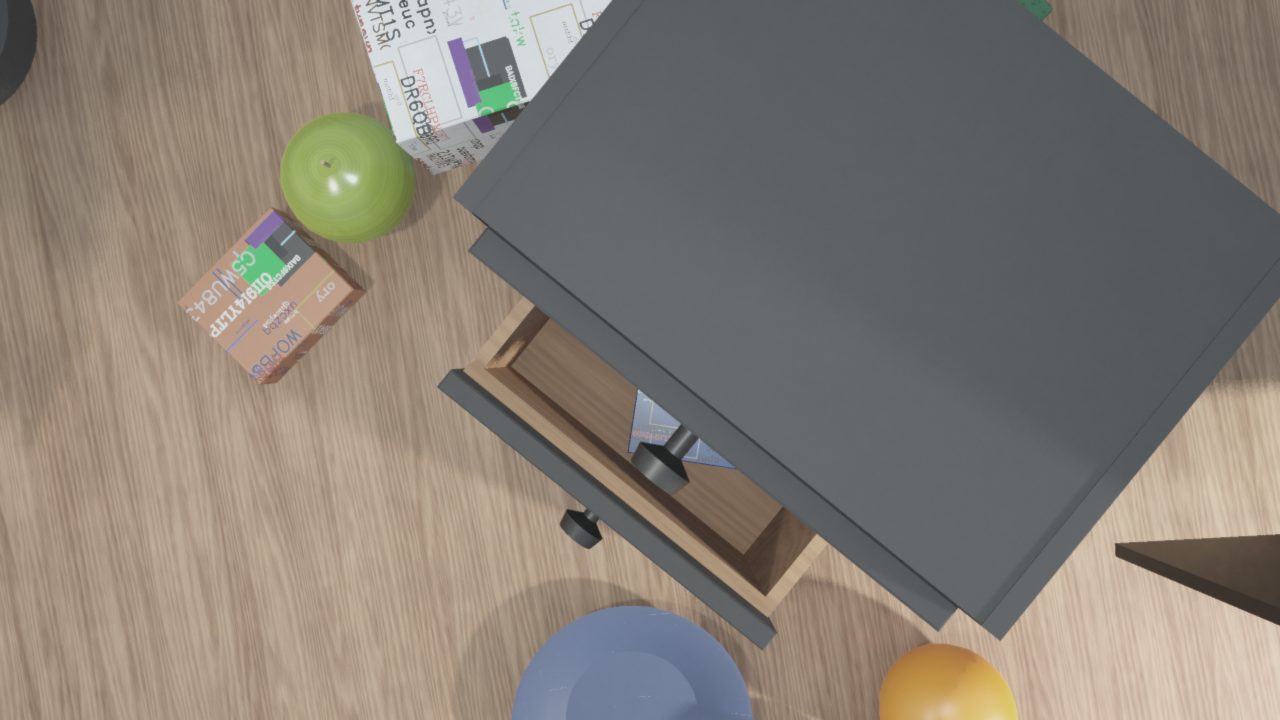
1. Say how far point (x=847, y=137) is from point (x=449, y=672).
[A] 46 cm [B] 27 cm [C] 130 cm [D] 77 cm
A
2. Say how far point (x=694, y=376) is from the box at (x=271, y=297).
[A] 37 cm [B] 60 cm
A
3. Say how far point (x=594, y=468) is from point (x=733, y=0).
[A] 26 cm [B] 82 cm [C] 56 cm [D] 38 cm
A
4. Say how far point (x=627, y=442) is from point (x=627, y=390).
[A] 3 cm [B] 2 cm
A
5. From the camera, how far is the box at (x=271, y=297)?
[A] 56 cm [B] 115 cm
A
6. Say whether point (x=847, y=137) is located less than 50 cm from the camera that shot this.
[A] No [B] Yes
B
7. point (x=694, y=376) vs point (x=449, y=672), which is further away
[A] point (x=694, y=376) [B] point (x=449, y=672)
B
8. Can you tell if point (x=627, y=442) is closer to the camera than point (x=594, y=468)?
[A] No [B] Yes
A
